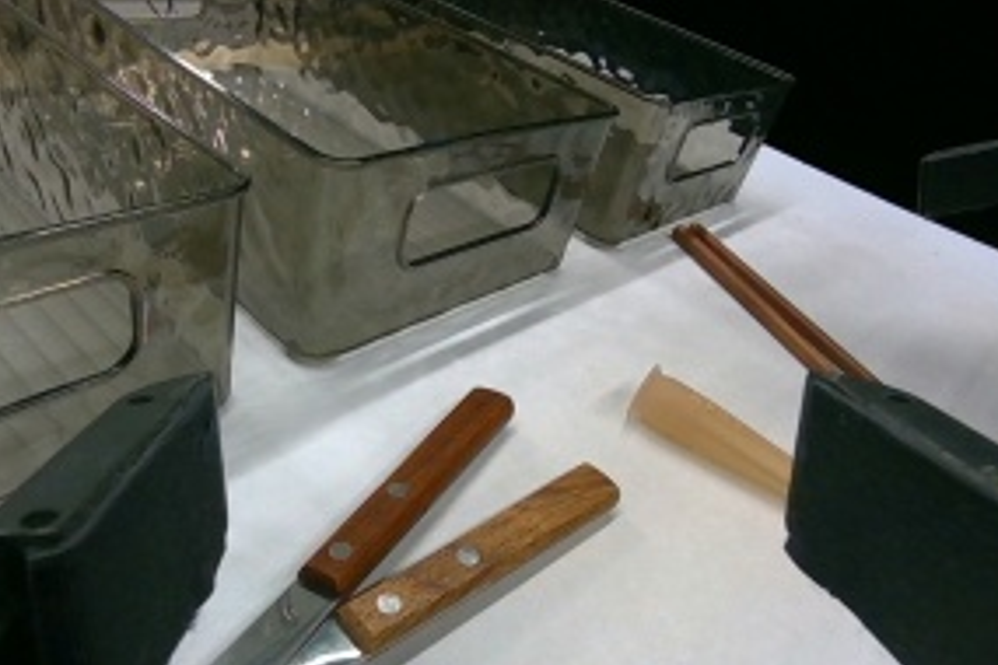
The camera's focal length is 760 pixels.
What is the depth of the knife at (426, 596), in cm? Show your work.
Real size ≈ 1.4 cm
Endpoints: (409, 567), (440, 618)
Apparent size = √((440 − 409)² + (618 − 567)²) = 60 px
Distance = focal length × real size ÷ apparent size = 760 × 1.4 ÷ 60 = 17.7 cm
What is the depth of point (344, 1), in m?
0.401
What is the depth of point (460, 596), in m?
0.190
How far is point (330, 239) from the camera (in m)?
0.233
